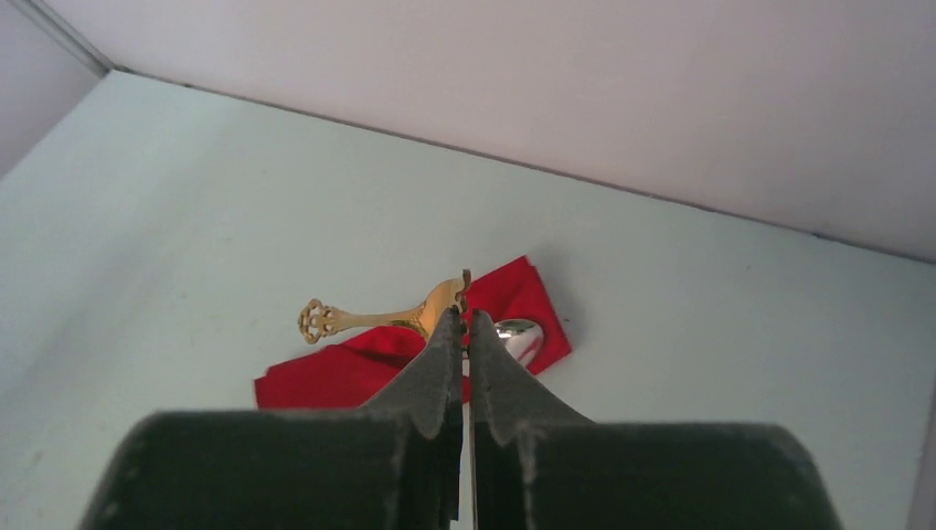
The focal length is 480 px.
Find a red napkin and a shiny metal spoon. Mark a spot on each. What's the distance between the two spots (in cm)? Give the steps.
Red napkin: pixel (329, 380), depth: about 36.0 cm
Shiny metal spoon: pixel (521, 334), depth: about 32.6 cm
Gap across the image: about 14.7 cm
Depth gap = 36.0 - 32.6 = 3.4 cm
Straight-line distance = sqrt(gap across the image^2 + depth gap^2) = sqrt(14.7^2 + 3.4^2) = 15.1 cm
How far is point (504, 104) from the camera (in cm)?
38.5
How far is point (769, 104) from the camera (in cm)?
26.7
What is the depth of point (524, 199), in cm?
41.8
